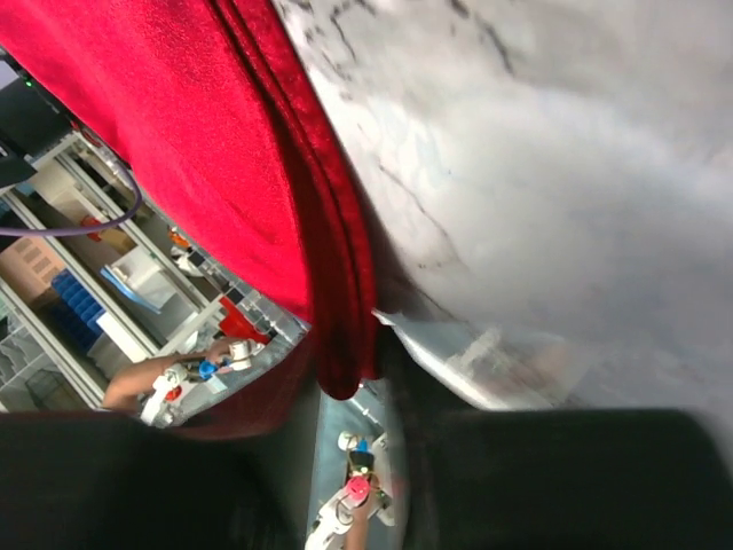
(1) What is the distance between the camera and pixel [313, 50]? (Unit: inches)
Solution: 2.5 in
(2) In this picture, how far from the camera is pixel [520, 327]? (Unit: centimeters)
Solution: 8.2 cm
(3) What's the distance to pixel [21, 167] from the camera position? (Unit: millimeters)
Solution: 440 mm
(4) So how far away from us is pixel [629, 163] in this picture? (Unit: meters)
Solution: 0.040 m
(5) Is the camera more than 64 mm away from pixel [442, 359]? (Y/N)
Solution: Y
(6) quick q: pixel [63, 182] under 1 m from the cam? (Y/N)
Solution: N
